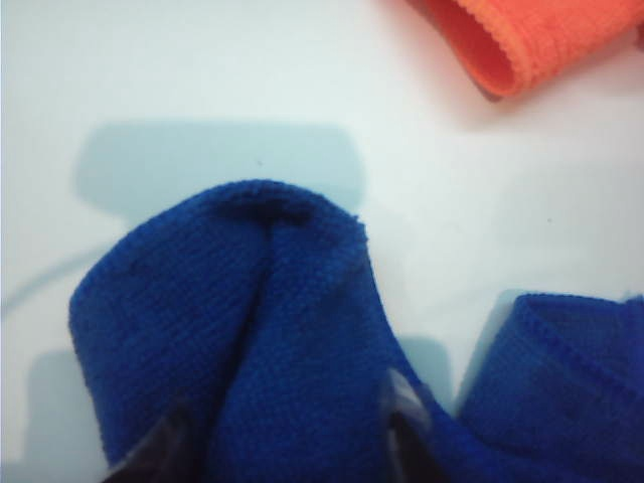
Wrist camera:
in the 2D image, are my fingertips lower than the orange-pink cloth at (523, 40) yes
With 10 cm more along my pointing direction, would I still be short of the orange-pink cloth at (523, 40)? no
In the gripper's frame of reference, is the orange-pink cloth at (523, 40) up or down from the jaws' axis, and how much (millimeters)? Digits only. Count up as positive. 67
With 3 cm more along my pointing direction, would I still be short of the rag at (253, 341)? no
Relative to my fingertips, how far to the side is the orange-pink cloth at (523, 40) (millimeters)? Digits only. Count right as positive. 61
